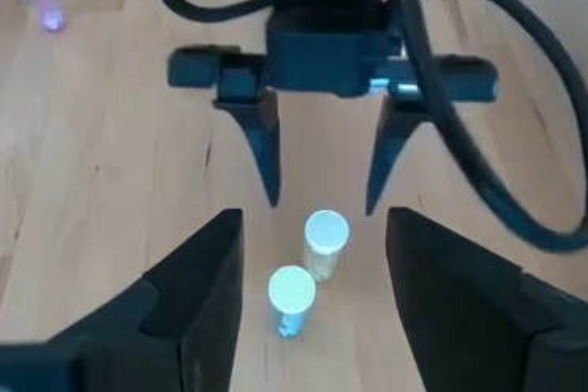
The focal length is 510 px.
Along the viewing direction, how far away is the white vial at pixel column 326, row 231?

about 31.5 centimetres

Hey, how wide's the white vial at pixel column 326, row 231?

about 2.5 centimetres

